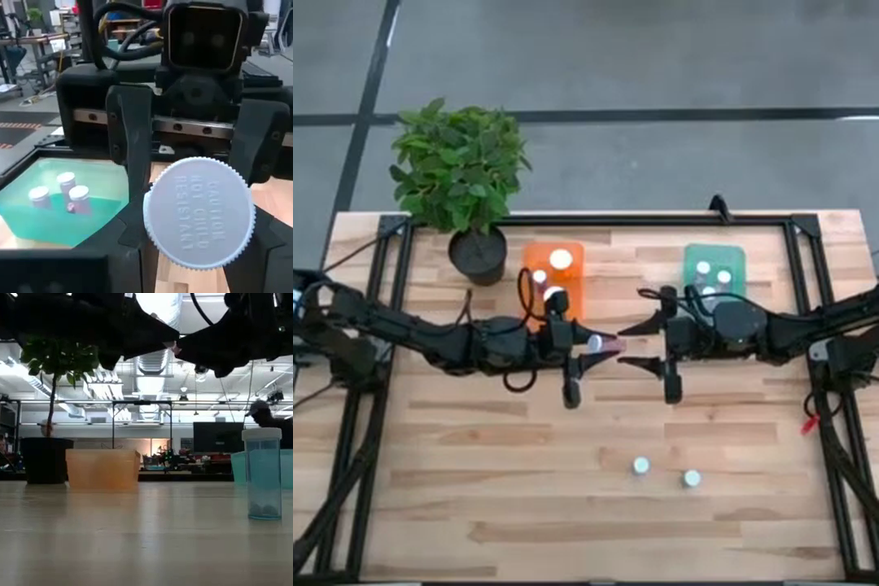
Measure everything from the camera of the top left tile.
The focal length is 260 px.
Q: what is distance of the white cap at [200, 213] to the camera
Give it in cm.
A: The estimated depth of the white cap at [200, 213] from the camera is 6.3 cm.
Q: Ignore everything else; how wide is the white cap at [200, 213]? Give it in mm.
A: Measured across, the white cap at [200, 213] comes to 26 mm.
